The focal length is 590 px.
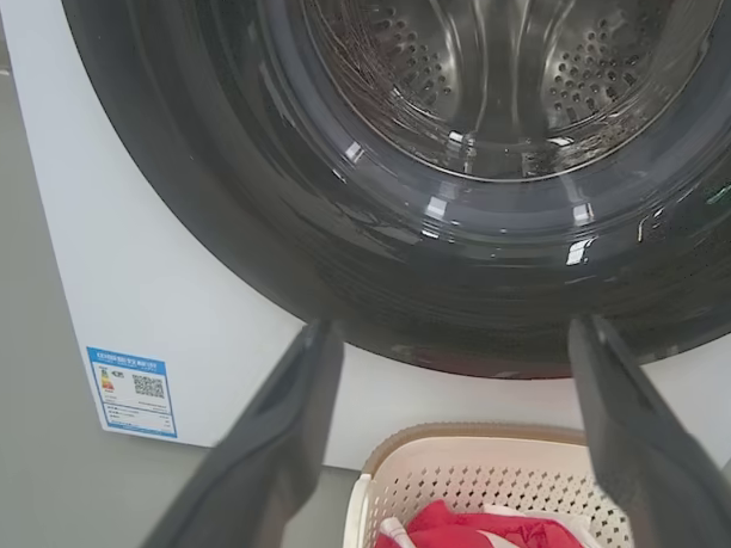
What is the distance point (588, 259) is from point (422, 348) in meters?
0.135

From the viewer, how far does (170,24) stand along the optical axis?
1.092 feet

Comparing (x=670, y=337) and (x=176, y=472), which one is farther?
(x=176, y=472)

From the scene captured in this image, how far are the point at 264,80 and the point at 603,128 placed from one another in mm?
222

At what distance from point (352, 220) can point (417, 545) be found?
0.881ft

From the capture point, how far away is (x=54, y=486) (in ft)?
1.958

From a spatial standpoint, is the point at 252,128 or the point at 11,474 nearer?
the point at 252,128

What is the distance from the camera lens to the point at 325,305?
0.420m

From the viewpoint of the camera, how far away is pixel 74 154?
16.83 inches

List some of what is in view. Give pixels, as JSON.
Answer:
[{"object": "perforated steel drum", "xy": [516, 61]}]

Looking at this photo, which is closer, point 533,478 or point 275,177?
point 275,177

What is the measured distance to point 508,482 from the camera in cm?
53.8

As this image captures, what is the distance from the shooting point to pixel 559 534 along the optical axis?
48.6 cm

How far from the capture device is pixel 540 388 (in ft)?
1.608

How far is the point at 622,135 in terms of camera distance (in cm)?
36.2

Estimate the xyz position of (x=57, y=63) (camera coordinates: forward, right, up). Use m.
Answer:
(0.384, -0.191, 0.133)

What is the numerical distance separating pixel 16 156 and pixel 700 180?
0.998 m

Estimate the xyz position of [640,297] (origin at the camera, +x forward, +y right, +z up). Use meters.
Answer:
(0.373, 0.186, -0.017)
